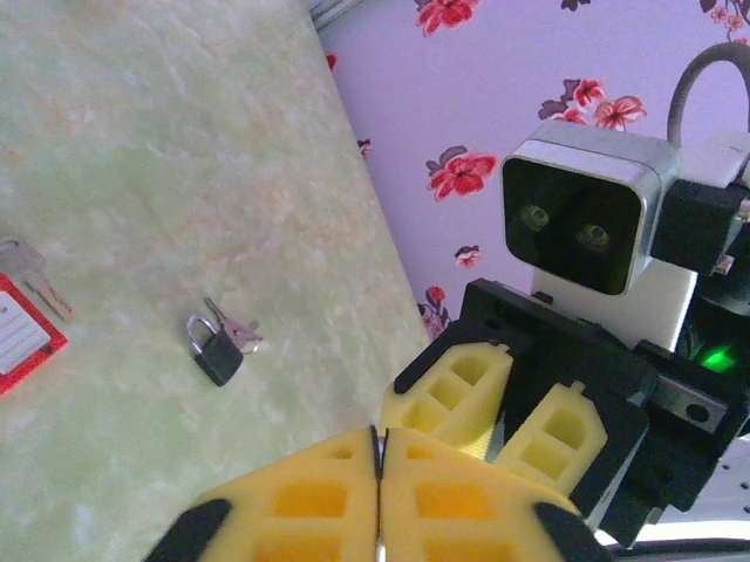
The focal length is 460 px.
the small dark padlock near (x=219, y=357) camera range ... 328 mm.
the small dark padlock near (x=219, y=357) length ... 49 mm.
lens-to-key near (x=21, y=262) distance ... 243 mm.
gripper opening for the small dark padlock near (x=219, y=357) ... 31 mm.
